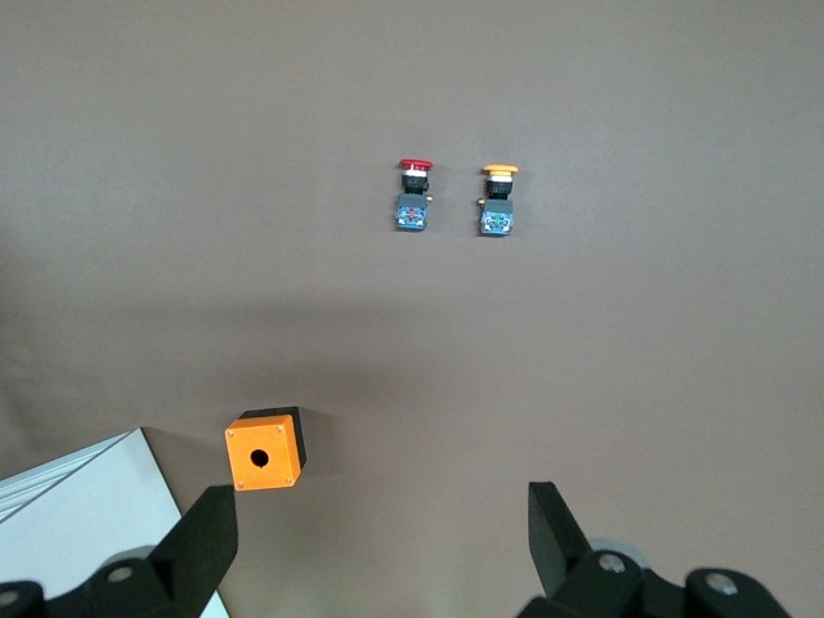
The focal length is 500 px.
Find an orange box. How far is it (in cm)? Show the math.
Pixel: (264, 440)
Endpoints: (229, 454), (303, 444)
Apparent span = √((303 - 229)² + (454 - 444)²) = 75 px
True span ≈ 8.6 cm
Depth = focal length × true span / apparent span = 500 × 8.6 / 75 = 57.3 cm
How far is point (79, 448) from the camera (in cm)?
65.2
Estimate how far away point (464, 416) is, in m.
0.630
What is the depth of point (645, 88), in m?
0.561
